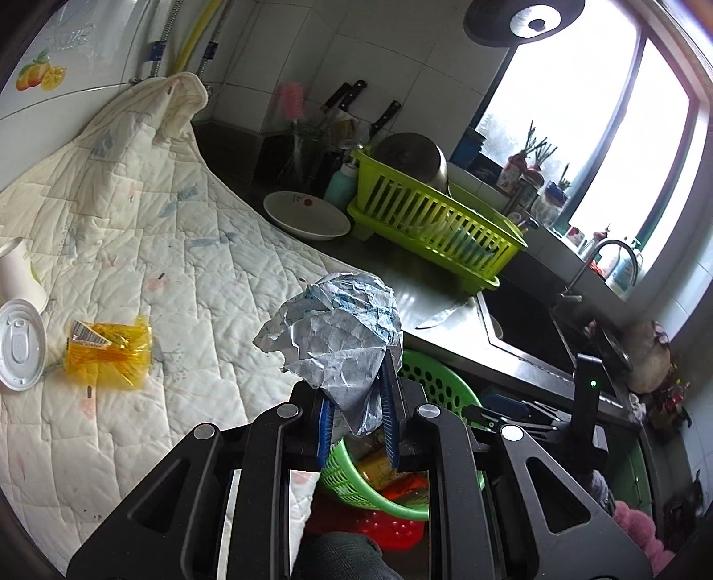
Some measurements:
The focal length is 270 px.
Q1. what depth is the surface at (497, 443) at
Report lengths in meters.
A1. 0.063 m

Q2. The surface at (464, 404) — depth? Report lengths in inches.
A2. 16.4 in

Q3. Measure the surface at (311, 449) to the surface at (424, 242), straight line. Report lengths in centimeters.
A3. 54.8 cm

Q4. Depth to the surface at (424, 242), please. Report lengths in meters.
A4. 0.572 m

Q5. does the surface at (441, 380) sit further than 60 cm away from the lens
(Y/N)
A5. N

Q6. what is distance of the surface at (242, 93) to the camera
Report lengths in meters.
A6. 0.507 m

